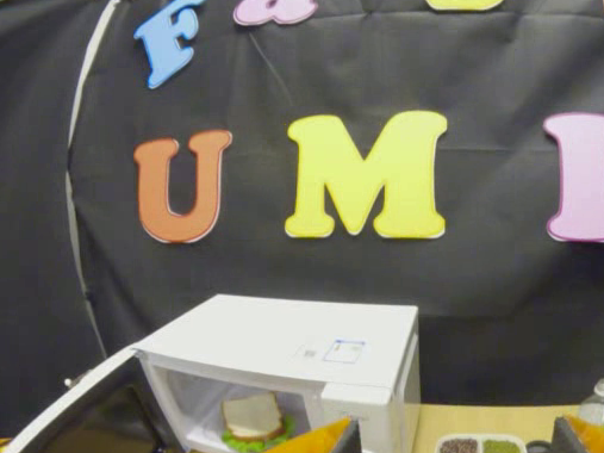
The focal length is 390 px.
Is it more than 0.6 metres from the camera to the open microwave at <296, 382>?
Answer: No.
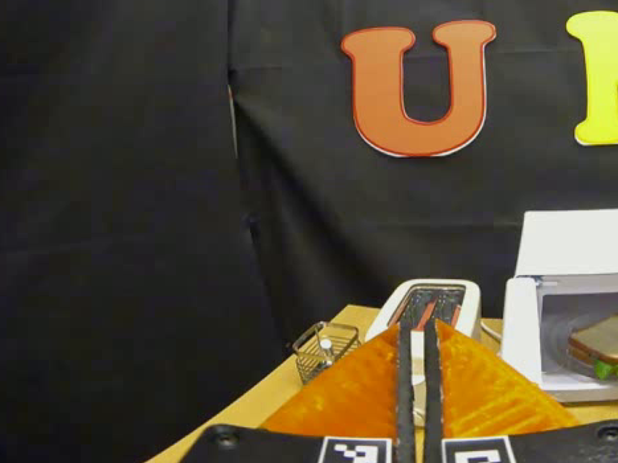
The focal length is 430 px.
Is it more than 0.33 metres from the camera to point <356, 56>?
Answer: Yes.
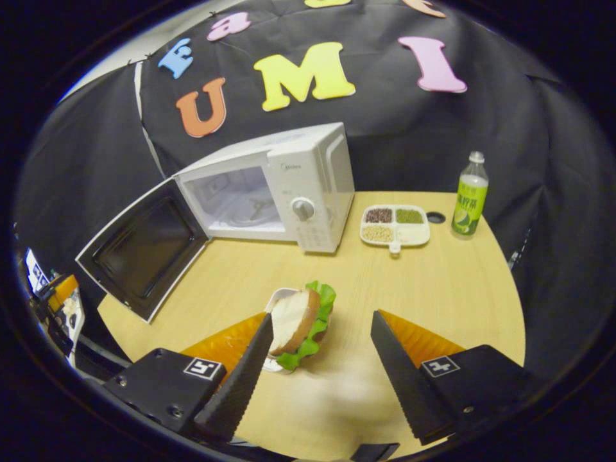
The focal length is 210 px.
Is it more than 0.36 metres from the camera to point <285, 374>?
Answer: No.
